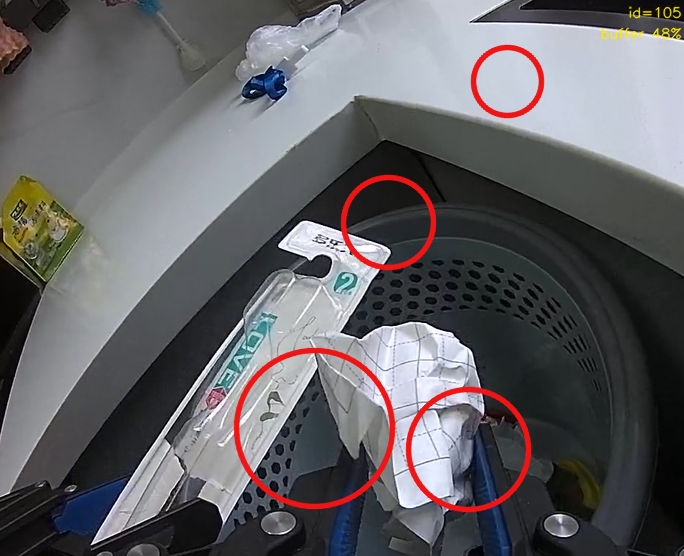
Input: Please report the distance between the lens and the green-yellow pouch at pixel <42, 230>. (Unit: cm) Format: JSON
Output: {"value_cm": 68.8}
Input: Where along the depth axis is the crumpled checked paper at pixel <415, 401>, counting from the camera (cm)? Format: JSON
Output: {"value_cm": 10.3}
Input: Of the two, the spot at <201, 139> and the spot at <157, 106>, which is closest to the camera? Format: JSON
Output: {"value": "spot at <201, 139>"}
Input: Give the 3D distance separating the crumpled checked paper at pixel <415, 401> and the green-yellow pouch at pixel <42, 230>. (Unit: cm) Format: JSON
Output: {"value_cm": 83.2}
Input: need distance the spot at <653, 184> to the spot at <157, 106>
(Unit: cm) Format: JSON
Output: {"value_cm": 80.4}
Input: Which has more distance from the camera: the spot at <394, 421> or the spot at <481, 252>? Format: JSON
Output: {"value": "spot at <481, 252>"}
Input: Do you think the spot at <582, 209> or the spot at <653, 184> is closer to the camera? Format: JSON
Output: {"value": "spot at <653, 184>"}
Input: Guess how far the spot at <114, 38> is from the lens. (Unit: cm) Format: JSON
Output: {"value_cm": 63.3}
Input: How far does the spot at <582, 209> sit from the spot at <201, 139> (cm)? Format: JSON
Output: {"value_cm": 43.6}
